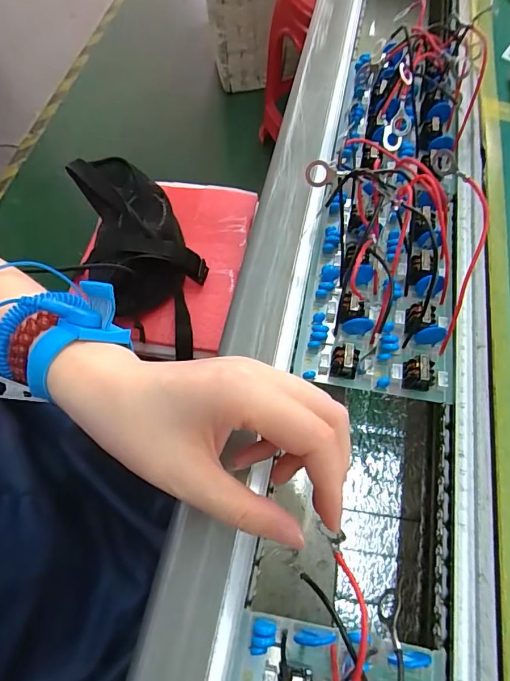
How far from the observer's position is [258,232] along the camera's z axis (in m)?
0.315

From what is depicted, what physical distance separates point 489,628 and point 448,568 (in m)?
0.031

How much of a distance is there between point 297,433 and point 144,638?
0.441 ft

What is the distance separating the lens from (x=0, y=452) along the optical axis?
1.057ft

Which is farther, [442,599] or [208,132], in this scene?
[208,132]

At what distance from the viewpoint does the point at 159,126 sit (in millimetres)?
1767

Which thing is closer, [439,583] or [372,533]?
[439,583]

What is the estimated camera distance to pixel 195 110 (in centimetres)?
171.7

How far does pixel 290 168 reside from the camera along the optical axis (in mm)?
336

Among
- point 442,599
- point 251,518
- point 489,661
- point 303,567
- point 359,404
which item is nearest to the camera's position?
point 251,518

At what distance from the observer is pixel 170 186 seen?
28.18 inches

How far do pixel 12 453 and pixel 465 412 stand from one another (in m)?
0.330

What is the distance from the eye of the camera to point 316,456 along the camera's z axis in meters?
0.160

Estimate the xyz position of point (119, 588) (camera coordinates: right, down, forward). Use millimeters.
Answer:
(-114, 209, 347)

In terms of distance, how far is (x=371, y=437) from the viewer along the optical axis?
0.342 m

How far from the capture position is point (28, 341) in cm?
21.5

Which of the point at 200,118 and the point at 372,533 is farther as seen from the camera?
the point at 200,118

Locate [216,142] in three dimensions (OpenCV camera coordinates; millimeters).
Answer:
(-150, -786, 1677)

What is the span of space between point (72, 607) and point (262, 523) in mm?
270

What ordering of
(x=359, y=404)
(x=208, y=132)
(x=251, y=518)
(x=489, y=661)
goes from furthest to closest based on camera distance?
1. (x=208, y=132)
2. (x=359, y=404)
3. (x=489, y=661)
4. (x=251, y=518)

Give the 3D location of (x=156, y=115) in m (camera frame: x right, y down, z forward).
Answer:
(-0.412, -0.941, 1.773)

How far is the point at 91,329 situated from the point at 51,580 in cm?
25.7

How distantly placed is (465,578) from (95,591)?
0.291 meters
